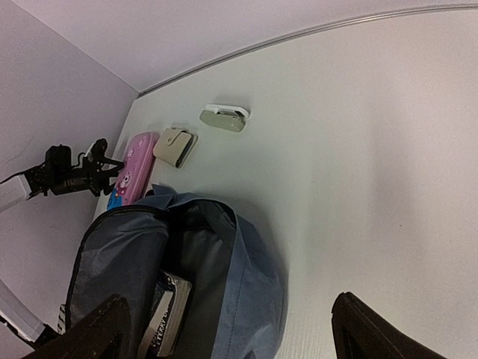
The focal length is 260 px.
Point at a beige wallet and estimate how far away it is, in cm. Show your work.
Location: (175, 146)
Opposite edges: (166, 162), (182, 129)
Size in the image = √((182 - 166)² + (162 - 129)²) = 37 px
Real size ≈ 7.8 cm
Depth = focal length × real size / size in the image = 260 × 7.8 / 37 = 54.8 cm
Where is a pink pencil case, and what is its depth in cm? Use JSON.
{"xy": [136, 166], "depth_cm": 55.7}
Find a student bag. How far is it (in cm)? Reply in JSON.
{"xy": [258, 284], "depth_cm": 25.9}
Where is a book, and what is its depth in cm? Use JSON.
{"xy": [168, 314], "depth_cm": 33.2}
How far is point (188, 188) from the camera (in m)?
0.484
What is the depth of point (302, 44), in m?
0.464
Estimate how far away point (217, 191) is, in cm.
44.1
